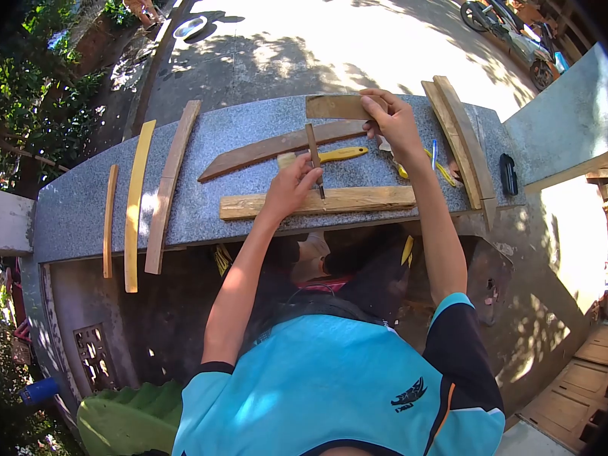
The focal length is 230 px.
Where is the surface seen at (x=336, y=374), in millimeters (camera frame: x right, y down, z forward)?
(44, 188, 257)

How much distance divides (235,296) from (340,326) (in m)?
0.178

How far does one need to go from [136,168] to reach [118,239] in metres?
0.180

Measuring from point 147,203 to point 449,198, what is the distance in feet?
2.237

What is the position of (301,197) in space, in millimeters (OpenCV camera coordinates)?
(-4, -49, 382)

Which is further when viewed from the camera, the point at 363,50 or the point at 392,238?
the point at 363,50

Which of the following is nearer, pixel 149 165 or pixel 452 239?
pixel 452 239

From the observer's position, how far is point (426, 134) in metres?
0.464

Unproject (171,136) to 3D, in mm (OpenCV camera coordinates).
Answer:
(-318, -226, 470)

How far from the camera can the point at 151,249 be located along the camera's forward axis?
16.09 inches

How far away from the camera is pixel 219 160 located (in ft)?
1.451

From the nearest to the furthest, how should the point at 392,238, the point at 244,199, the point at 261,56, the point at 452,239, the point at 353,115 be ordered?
the point at 452,239 → the point at 353,115 → the point at 244,199 → the point at 392,238 → the point at 261,56

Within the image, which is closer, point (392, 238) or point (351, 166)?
point (351, 166)

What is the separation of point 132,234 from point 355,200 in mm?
495

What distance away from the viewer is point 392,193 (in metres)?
0.413

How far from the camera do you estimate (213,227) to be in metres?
0.437

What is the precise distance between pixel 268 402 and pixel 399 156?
1.151 ft

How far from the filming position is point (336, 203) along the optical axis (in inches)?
16.34

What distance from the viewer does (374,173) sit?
449mm

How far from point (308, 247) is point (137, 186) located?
580mm

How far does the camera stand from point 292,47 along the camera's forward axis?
157.2 centimetres

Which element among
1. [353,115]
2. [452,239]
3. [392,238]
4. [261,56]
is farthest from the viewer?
[261,56]

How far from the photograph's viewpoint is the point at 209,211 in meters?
0.441
